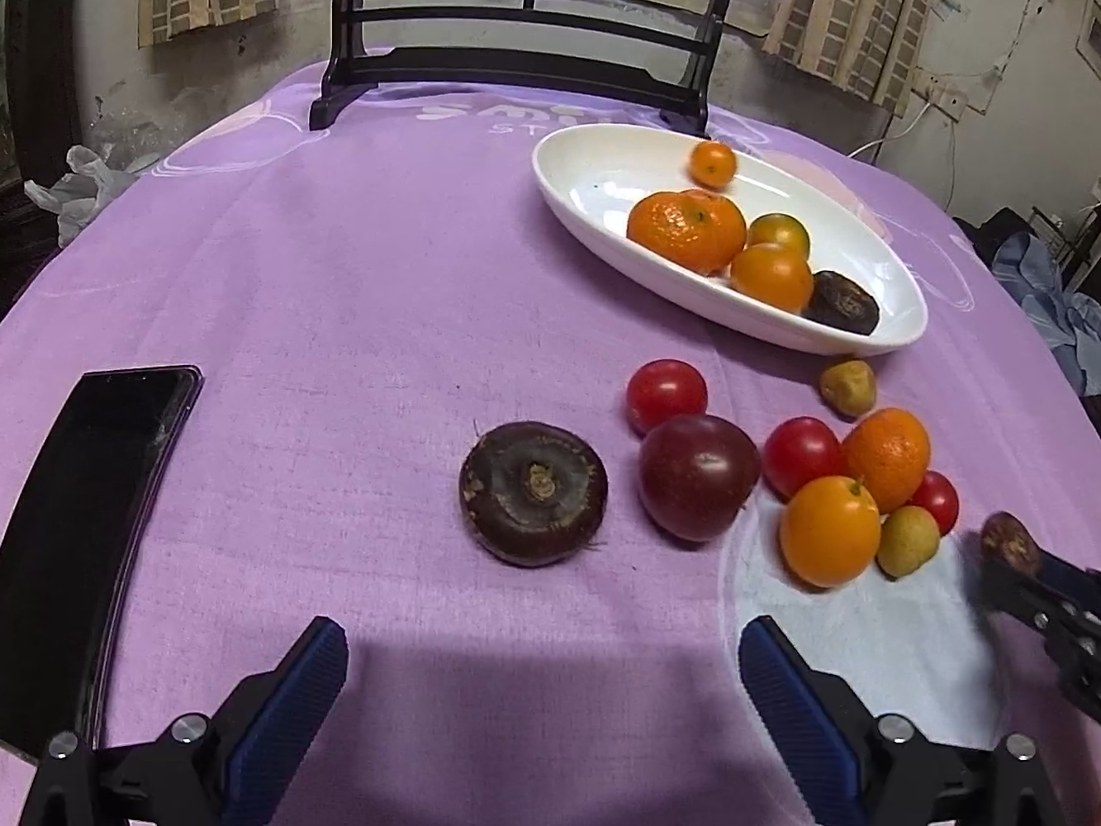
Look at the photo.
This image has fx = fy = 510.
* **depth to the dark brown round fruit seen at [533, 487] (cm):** 14
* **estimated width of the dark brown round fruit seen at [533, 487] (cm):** 4
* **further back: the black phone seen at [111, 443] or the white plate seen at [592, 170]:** white plate
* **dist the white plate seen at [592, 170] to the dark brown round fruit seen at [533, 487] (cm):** 26
